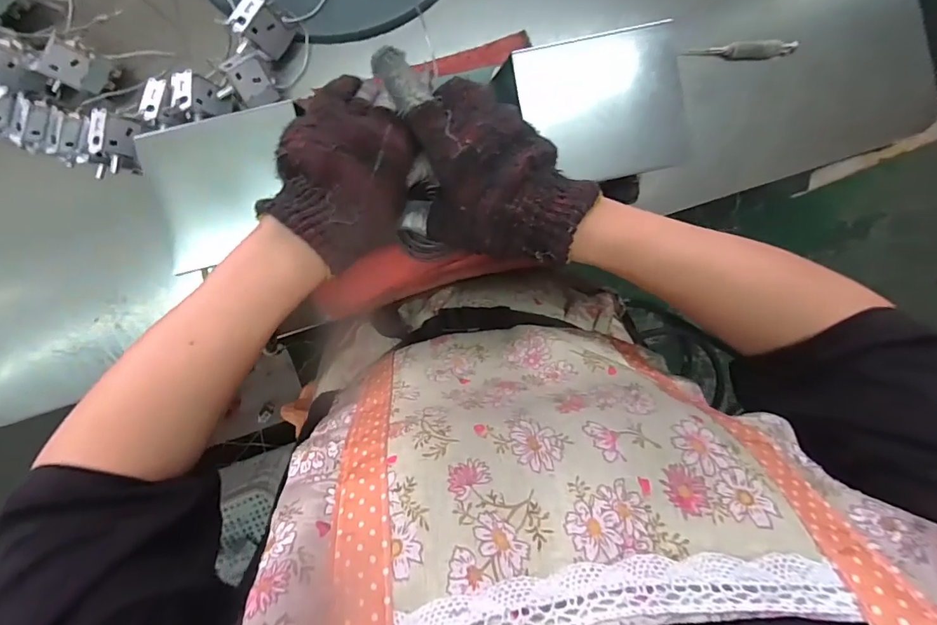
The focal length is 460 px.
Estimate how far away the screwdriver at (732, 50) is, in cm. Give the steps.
Edge pixels: (680, 55), (798, 47)
Physical size across the view ≈ 11.3 cm
Apparent size = sqrt((798 - 680)^2 + (55 - 47)^2) = 118 px
Depth = focal length * physical size / apparent size = 460 * 11.3 / 118 = 44.1 cm
